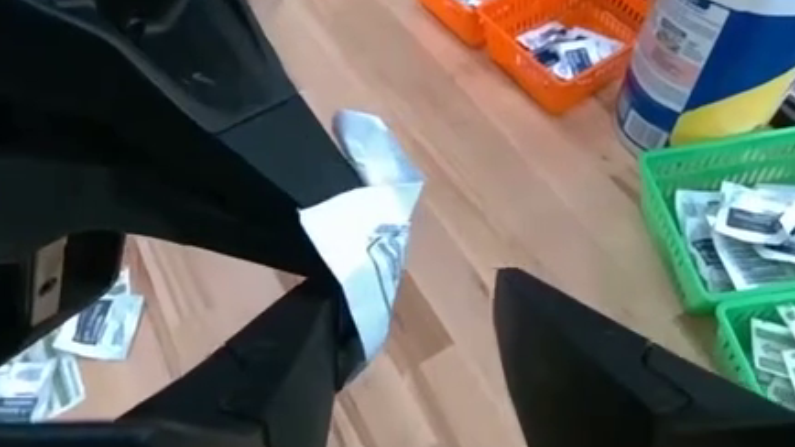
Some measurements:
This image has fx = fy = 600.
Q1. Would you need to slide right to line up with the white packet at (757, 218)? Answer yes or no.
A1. Yes

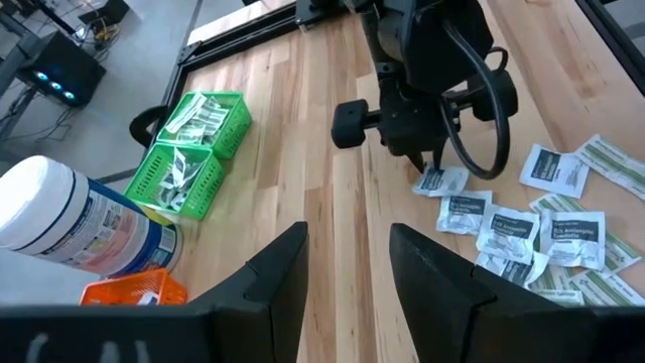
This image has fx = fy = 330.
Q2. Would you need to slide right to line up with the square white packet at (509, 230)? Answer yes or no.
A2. Yes

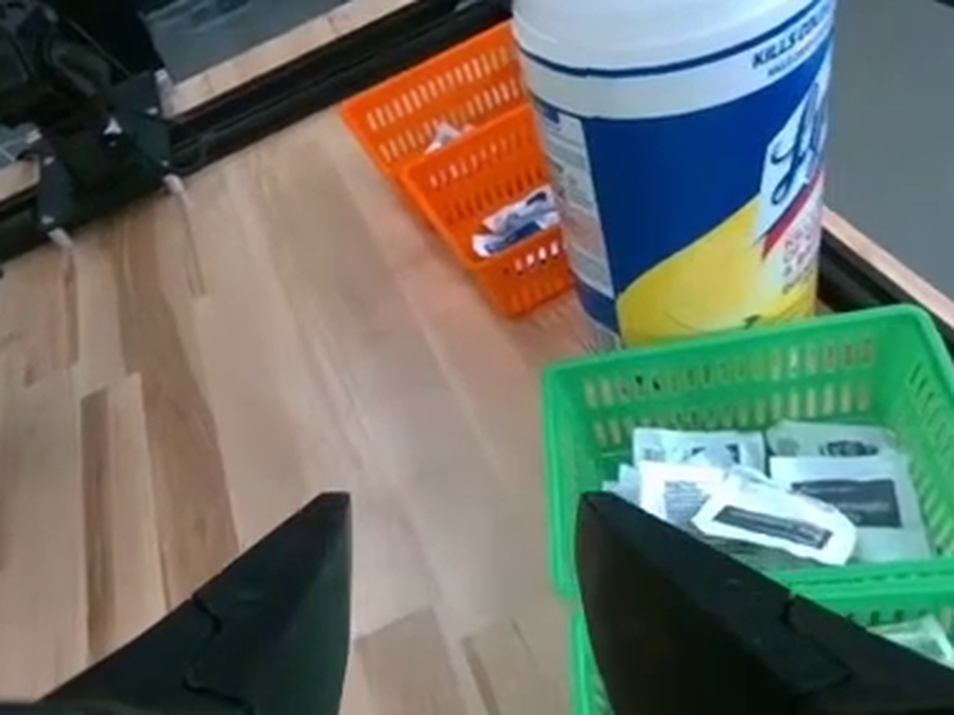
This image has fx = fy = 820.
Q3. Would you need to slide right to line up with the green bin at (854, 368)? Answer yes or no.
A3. Yes

